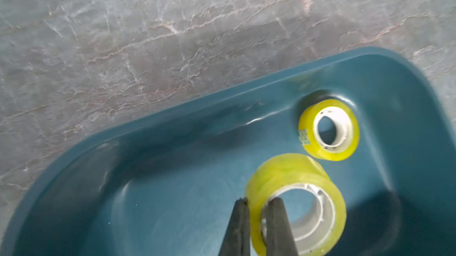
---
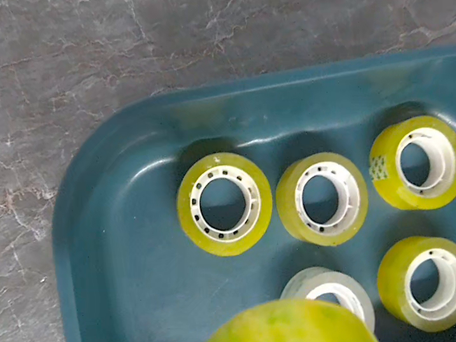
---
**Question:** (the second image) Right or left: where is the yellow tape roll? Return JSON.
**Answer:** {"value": "right"}

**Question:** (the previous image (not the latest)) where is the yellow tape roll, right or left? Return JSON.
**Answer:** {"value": "right"}

